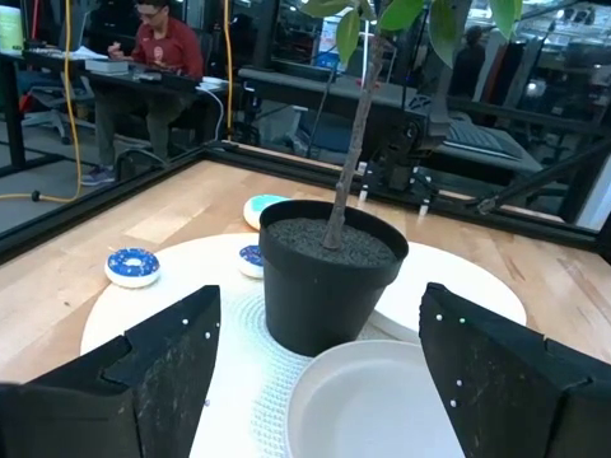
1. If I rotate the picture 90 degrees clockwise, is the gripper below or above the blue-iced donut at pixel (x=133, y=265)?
below
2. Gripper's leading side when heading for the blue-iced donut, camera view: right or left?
left
